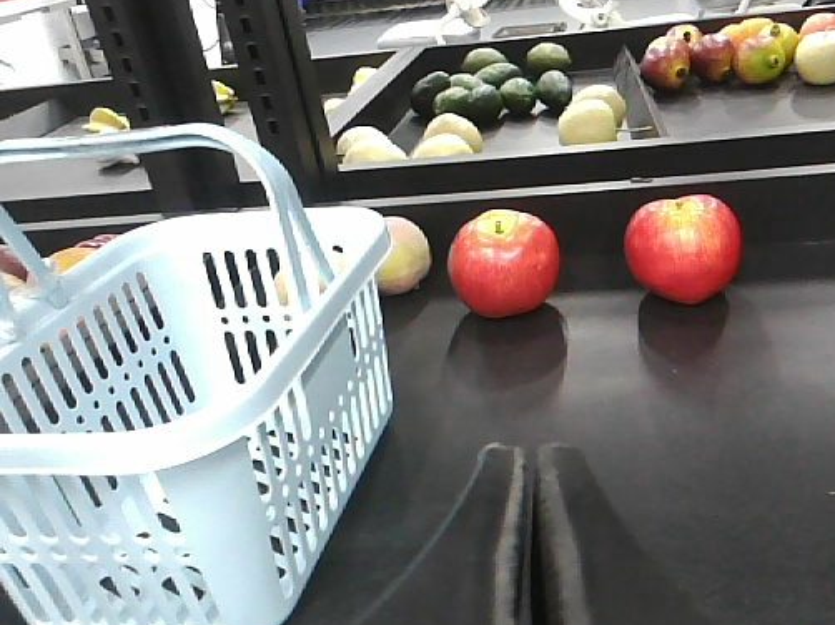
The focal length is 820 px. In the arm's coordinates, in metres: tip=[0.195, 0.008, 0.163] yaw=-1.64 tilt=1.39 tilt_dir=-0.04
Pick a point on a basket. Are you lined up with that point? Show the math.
Basket: pixel (130, 551)
Spot straight below the gripper: below the image
Error right in the image ≈ -0.206 m
Error up in the image ≈ 0.189 m
Image right, in the arm's axes = (cos(yaw), sin(yaw)) = (cos(-1.64), sin(-1.64)) = (-0.069, -0.998)
Image up, in the arm's axes = (-sin(yaw), cos(yaw)) = (0.998, -0.069)
Move = error right * image right + error up * image up = -0.206 * (-0.069, -0.998) + 0.189 * (0.998, -0.069) = (0.203, 0.193) m
Target = tip + move = (0.195, 0.008) + (0.203, 0.193) = (0.398, 0.201) m
Distance to move = sqrt(0.203^2 + 0.193^2) = 0.280 m
Lined up (within 0.02 m)? 0.280 >= 0.02, so no
